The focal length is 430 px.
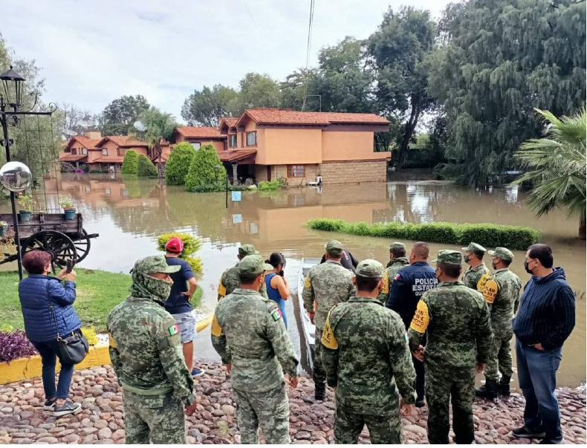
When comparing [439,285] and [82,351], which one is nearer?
[439,285]

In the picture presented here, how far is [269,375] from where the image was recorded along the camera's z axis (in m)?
3.04

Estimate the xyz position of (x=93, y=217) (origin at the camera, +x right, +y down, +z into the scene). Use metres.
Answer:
(-9.58, -0.32, 20.41)

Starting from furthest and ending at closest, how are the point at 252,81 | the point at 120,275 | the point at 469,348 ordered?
the point at 252,81
the point at 120,275
the point at 469,348

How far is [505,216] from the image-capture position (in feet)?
64.4

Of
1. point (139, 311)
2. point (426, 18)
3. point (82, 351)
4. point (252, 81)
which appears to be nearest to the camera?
point (139, 311)

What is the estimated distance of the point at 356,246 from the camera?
13.6 metres

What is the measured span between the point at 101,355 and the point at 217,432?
226 cm

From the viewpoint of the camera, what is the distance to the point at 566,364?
566cm

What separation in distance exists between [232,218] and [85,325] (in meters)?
13.6

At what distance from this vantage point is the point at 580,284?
938 centimetres

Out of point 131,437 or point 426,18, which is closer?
point 131,437

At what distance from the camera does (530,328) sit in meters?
3.52

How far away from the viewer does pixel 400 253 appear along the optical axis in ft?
15.9

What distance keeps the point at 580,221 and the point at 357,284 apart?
13051 mm

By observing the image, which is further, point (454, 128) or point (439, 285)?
point (454, 128)

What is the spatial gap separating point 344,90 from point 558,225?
3063 cm

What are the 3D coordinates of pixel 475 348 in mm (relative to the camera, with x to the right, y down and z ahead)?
(1435, 976, 3357)

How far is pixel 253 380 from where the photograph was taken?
3016mm

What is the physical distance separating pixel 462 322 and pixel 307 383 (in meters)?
2.33

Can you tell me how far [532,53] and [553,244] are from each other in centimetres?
1818

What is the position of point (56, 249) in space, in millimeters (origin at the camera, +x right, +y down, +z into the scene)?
(-5416, 578, 9766)

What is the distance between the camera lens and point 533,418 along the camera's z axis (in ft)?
12.3
